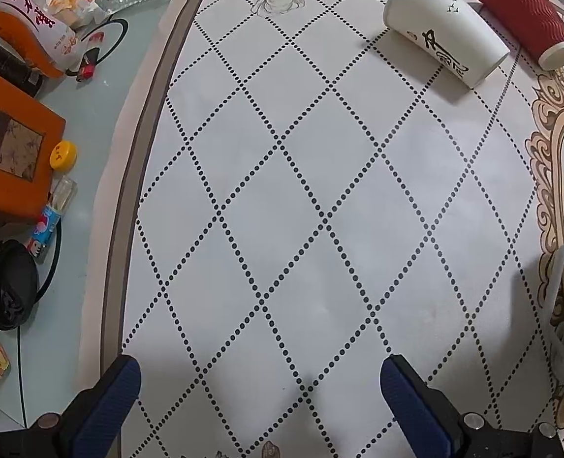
**Question:** In the actual world, the surface at (164, 47) is how far from the surface at (482, 275)?
Options: 0.330 m | 0.625 m
**Answer:** 0.330 m

**Question:** I'm trying to figure out if the surface at (164, 47) or the surface at (142, 387) is closer to the camera. Which?
Options: the surface at (142, 387) | the surface at (164, 47)
**Answer:** the surface at (142, 387)

**Question:** How far off is the surface at (170, 326) from the surface at (293, 20)?
Options: 0.722 m | 0.277 m | 0.447 m
**Answer:** 0.277 m

**Question:** Of the surface at (482, 275) and the surface at (293, 20), which one is farther from the camera?
Options: the surface at (293, 20) | the surface at (482, 275)
**Answer:** the surface at (293, 20)

